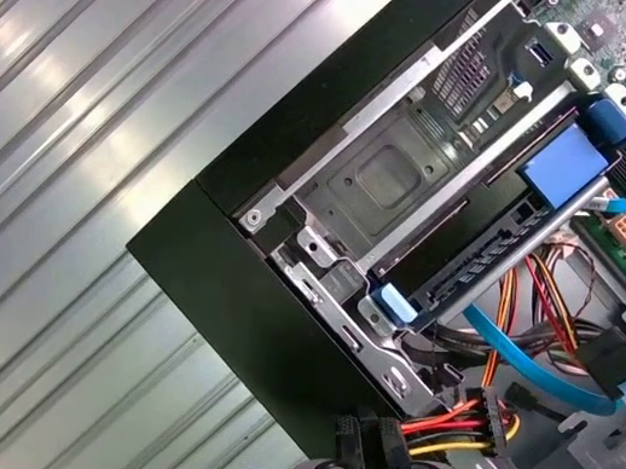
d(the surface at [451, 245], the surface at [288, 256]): 0.063m.
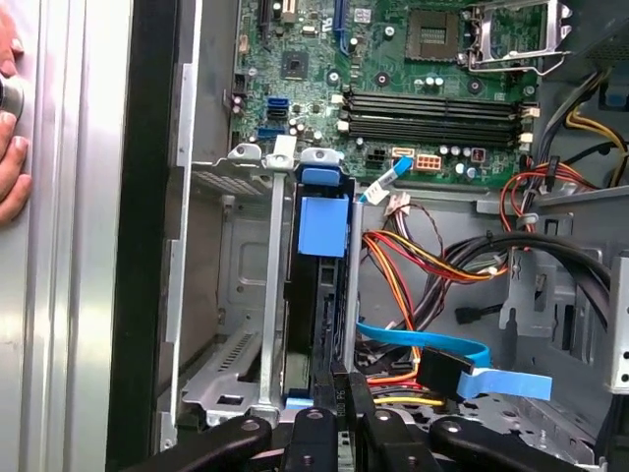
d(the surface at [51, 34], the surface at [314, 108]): 0.243m.
